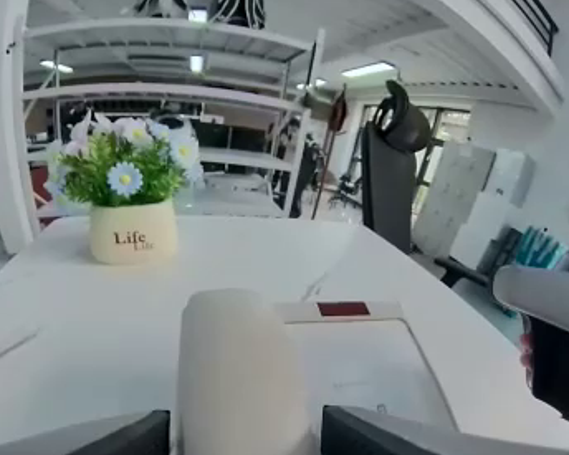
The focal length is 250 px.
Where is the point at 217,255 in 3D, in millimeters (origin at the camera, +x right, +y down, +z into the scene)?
(-97, 39, 352)

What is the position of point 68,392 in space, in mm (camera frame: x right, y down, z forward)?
(-156, 114, 113)

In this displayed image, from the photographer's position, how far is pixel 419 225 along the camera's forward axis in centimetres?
344.3

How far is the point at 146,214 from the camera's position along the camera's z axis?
0.278 meters

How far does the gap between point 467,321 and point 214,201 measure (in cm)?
194.8

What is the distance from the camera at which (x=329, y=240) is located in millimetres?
489

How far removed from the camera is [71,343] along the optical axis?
0.504 feet

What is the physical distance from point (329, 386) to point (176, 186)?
10.77 inches

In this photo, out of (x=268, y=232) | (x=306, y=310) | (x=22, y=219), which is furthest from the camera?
(x=22, y=219)

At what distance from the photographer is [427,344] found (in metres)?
0.252

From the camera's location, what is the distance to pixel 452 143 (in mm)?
3067

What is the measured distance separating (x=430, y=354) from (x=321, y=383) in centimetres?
20.0

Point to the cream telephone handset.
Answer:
(247,389)

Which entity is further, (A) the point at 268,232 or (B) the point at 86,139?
(A) the point at 268,232

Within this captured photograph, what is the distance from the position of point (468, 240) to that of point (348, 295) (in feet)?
10.285

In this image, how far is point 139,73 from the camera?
496.1 cm

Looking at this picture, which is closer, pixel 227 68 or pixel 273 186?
pixel 273 186

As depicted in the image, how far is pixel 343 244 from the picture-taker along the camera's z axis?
0.486 m
